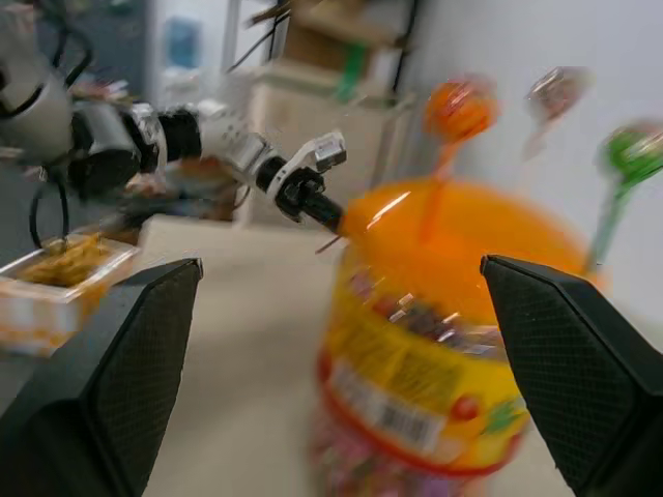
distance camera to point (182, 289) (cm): 9
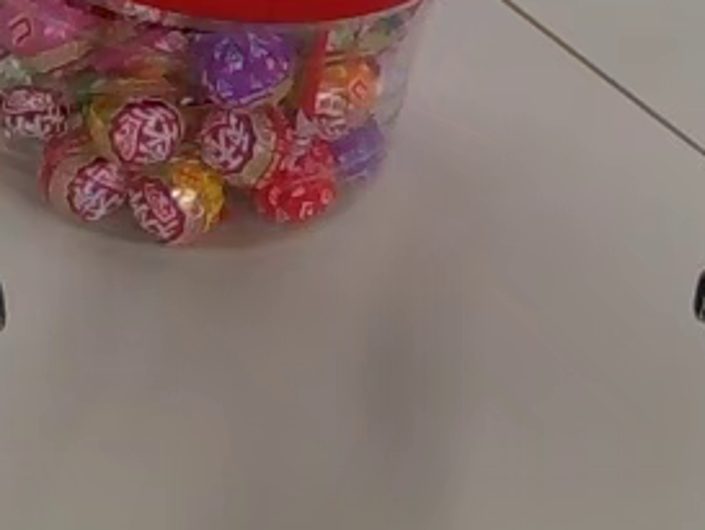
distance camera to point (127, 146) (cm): 24
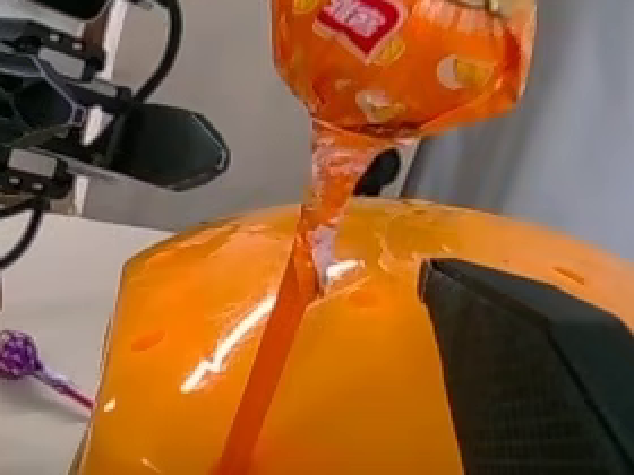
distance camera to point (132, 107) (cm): 35
